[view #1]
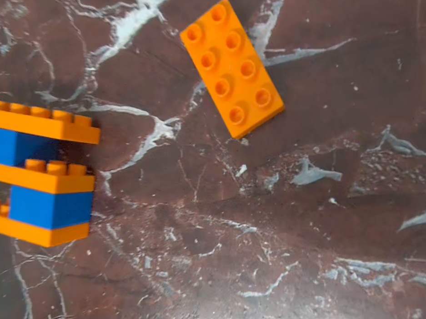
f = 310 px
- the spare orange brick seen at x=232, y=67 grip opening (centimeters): 3.2
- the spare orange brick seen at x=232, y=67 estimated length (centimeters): 6.5
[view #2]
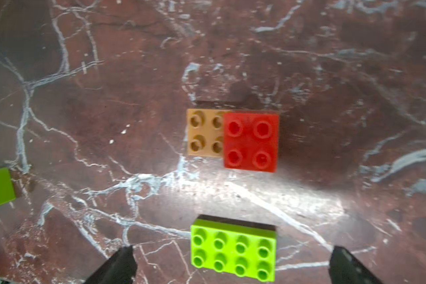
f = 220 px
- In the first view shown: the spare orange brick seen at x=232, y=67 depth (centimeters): 16.5
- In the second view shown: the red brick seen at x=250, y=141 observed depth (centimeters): 12.9
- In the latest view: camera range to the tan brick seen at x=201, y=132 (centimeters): 15.7
